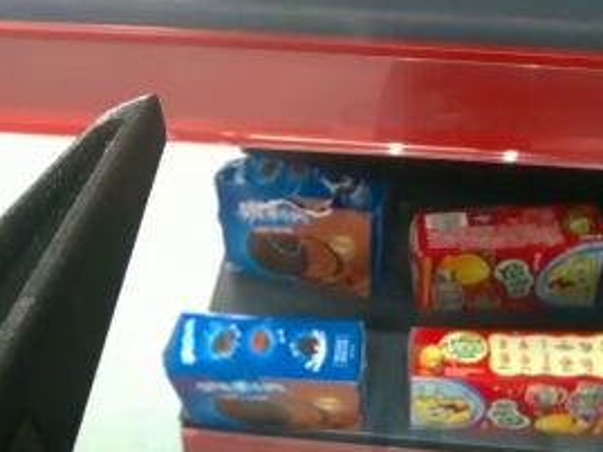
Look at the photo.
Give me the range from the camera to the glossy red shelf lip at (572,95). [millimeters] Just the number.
211

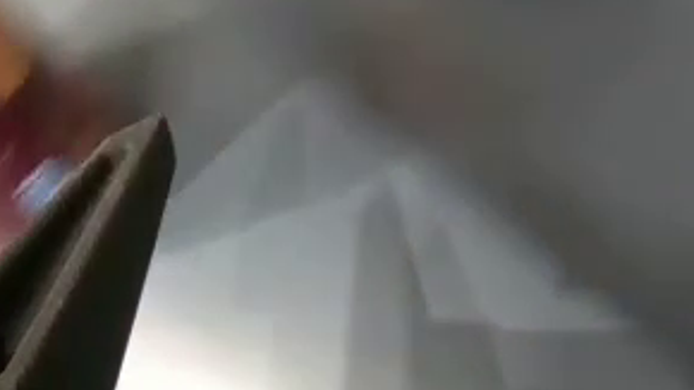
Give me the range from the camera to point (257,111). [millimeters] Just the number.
267

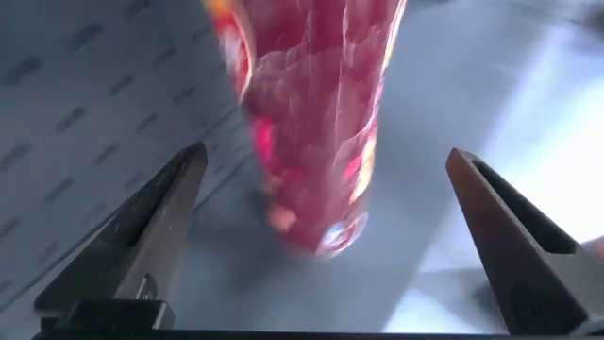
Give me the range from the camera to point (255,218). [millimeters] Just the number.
220

